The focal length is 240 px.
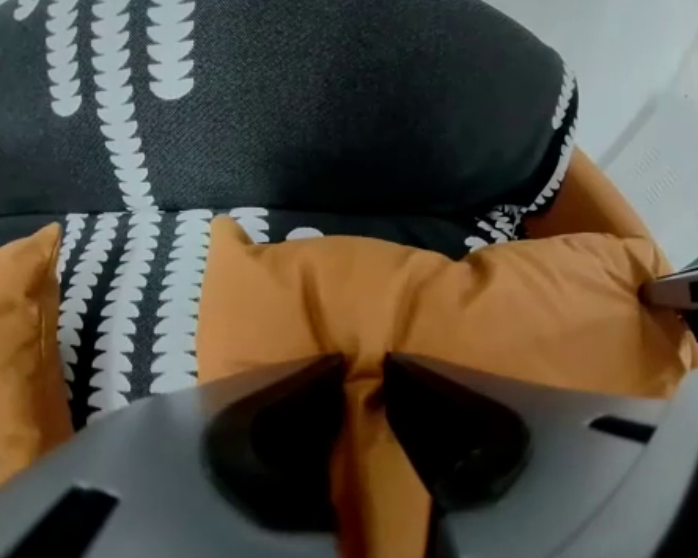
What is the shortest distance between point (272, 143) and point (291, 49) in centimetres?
9.3

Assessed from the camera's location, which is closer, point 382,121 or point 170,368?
point 170,368

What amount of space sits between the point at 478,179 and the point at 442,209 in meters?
0.071

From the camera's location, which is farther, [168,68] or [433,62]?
[433,62]

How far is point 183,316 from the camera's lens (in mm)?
188

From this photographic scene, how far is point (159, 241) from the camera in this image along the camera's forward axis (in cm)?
22.2

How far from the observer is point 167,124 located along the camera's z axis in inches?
6.60

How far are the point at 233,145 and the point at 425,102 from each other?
210 mm

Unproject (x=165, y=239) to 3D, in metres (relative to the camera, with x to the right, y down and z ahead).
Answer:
(-0.203, -0.037, 0.224)

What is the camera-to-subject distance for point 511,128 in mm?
243

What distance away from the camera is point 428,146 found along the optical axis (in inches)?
9.78

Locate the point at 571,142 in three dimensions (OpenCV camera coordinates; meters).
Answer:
(0.353, -0.203, 0.246)

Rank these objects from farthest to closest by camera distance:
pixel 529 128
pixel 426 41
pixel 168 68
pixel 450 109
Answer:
1. pixel 529 128
2. pixel 450 109
3. pixel 426 41
4. pixel 168 68

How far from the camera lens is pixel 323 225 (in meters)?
0.280

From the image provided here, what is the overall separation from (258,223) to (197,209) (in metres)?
0.081

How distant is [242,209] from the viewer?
26.0 cm

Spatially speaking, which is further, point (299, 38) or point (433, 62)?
point (433, 62)

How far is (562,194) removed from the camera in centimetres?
28.7

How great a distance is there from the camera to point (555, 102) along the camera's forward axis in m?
0.219

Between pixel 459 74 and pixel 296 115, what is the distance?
0.187 m

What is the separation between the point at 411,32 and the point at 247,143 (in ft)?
0.654

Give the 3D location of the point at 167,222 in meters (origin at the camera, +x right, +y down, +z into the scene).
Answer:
(-0.213, -0.059, 0.234)

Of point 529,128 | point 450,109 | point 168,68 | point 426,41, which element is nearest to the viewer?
point 168,68
